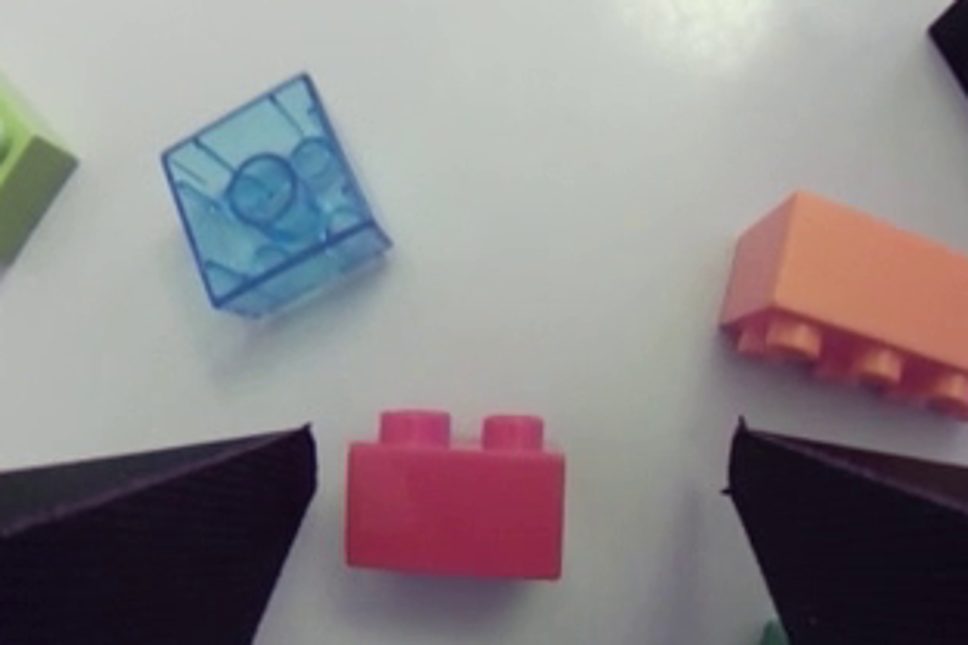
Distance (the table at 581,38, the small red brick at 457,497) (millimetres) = 95
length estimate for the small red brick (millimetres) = 31
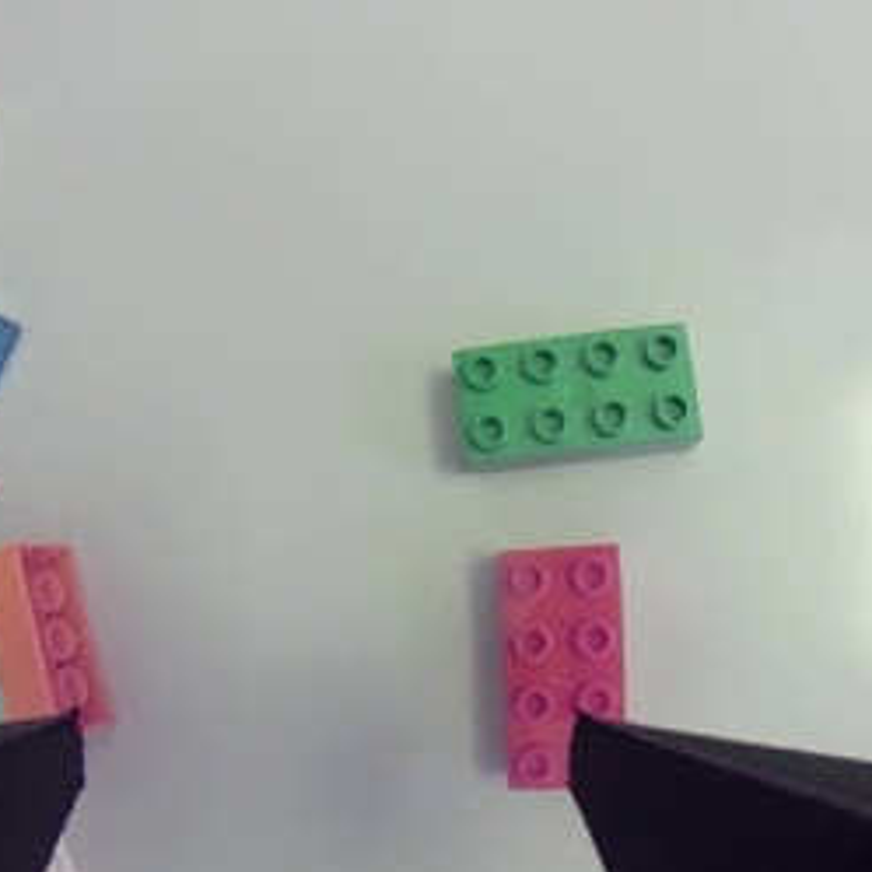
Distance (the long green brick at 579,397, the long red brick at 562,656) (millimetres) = 66
